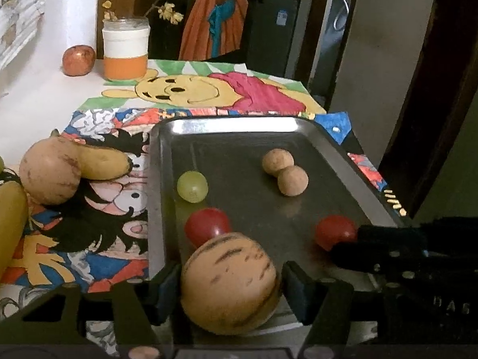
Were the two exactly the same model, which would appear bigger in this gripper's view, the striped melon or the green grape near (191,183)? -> the striped melon
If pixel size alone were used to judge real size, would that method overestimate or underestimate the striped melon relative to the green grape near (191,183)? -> overestimate
